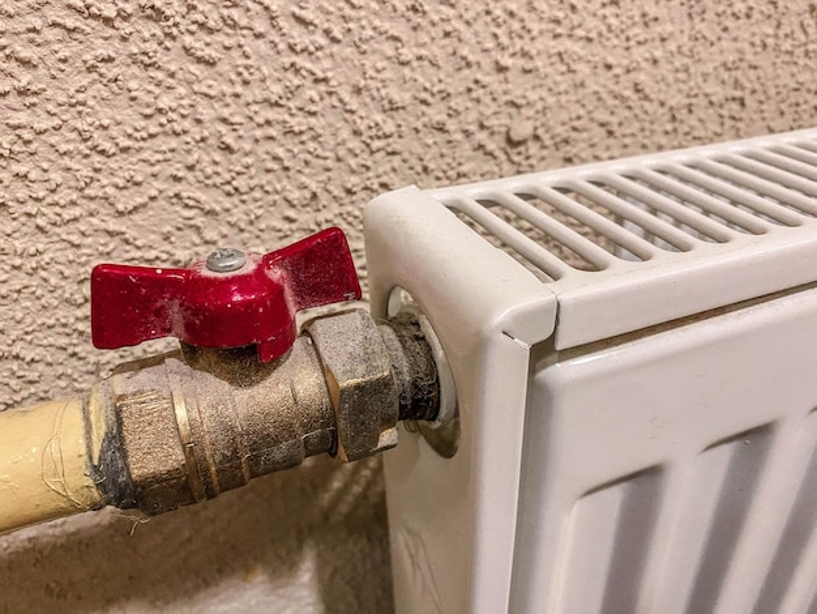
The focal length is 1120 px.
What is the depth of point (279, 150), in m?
0.268
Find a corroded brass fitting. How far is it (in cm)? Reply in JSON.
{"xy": [257, 410], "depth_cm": 21.5}
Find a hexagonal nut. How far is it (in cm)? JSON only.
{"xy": [356, 382], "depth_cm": 21.8}
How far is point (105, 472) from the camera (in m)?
0.210
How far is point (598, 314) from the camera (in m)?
0.209
